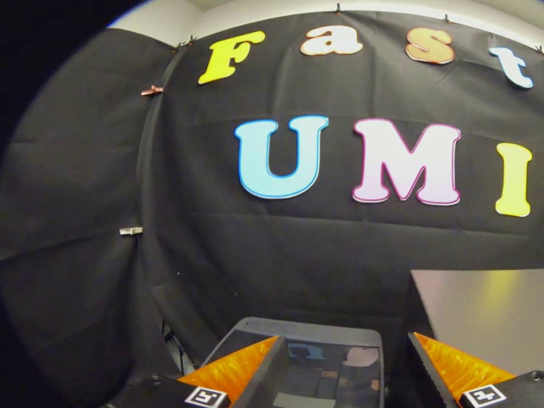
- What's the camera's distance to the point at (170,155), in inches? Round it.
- approx. 38 inches
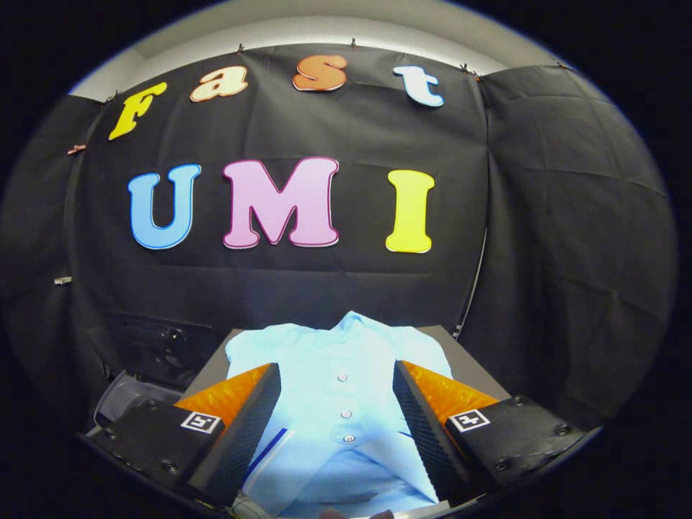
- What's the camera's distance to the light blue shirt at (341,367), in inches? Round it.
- approx. 9 inches
